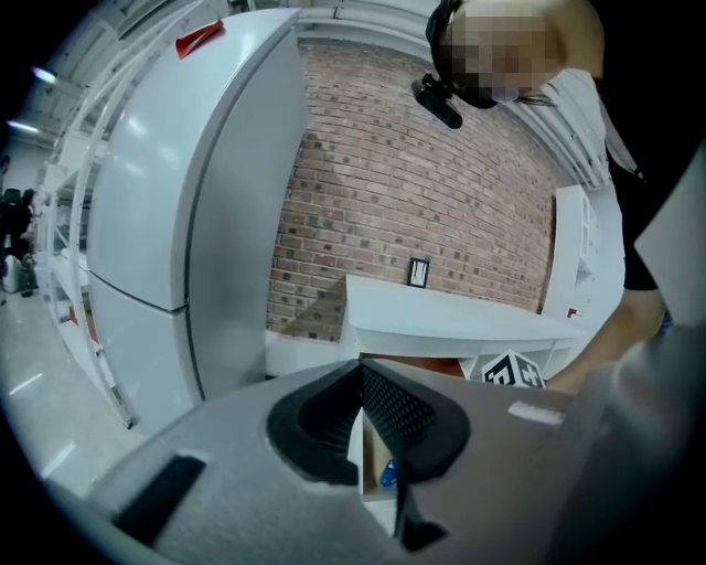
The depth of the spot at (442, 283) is 92 cm.
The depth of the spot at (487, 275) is 96 cm.
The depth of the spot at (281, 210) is 76 cm.
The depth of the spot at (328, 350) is 88 cm.
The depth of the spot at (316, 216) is 78 cm.
